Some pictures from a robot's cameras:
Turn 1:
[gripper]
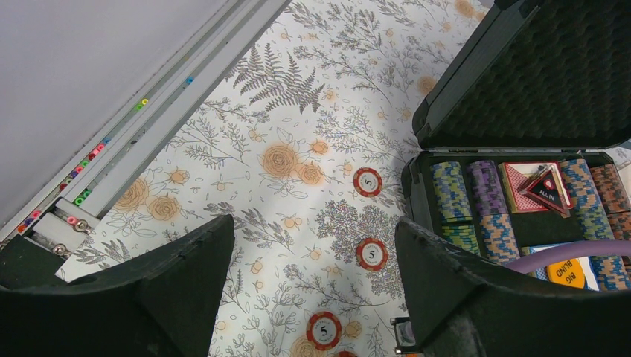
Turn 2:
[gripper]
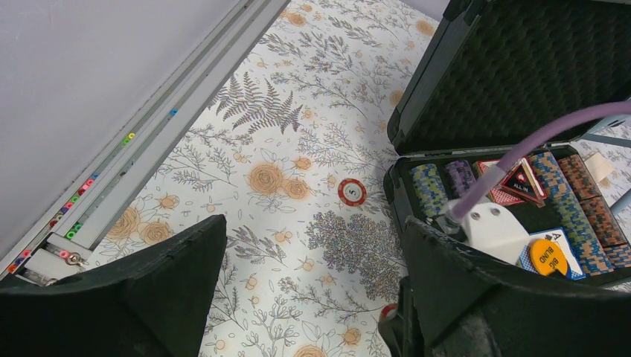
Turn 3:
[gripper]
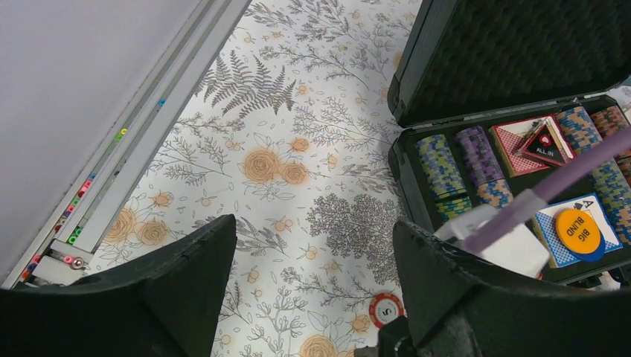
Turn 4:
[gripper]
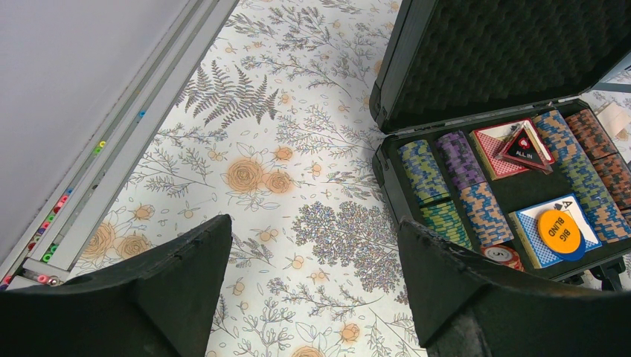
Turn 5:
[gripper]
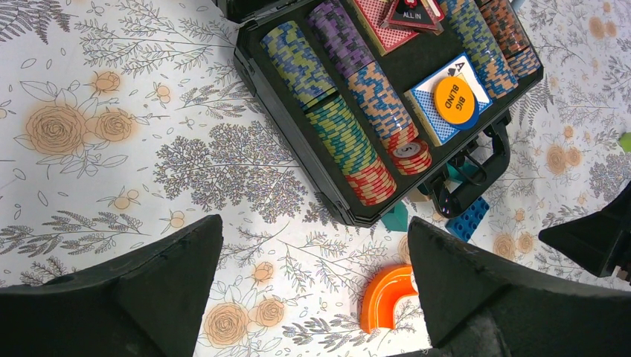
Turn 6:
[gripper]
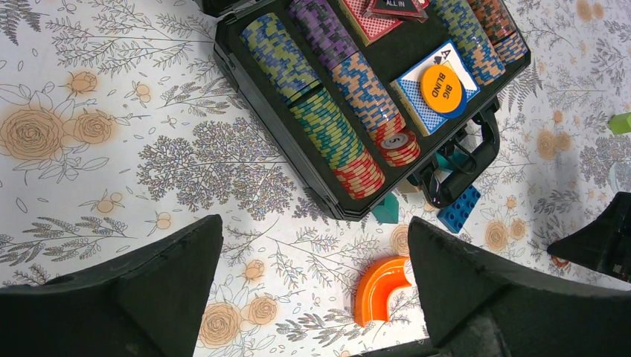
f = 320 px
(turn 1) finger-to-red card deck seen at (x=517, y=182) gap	36.0 cm
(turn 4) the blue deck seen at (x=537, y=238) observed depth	34.9 cm
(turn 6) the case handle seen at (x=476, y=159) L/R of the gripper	Right
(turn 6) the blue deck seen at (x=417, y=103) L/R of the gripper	Right
